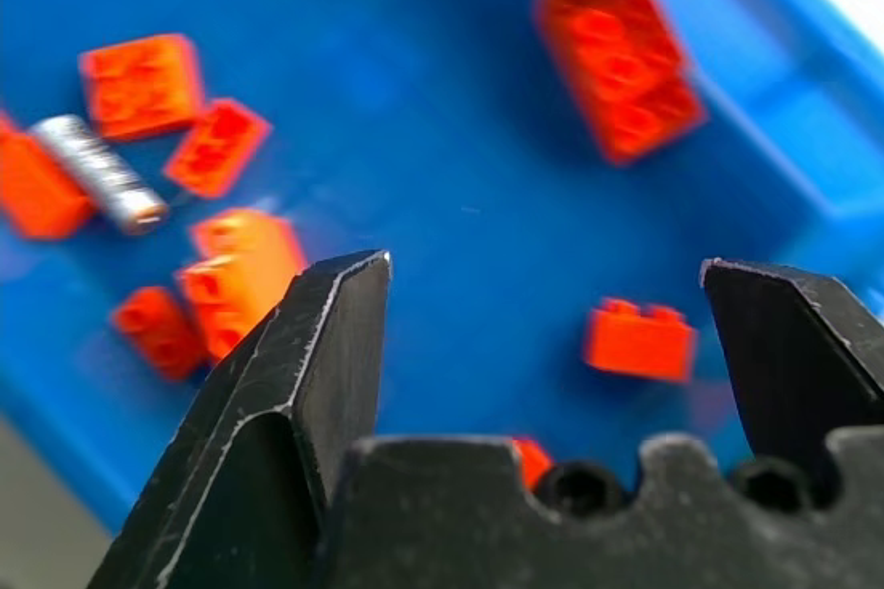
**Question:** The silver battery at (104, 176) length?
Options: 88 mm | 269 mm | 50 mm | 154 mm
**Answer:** 50 mm

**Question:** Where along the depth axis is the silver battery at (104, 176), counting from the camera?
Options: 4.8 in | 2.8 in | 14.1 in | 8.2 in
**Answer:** 8.2 in

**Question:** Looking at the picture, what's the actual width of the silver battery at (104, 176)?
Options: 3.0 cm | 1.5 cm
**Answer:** 1.5 cm

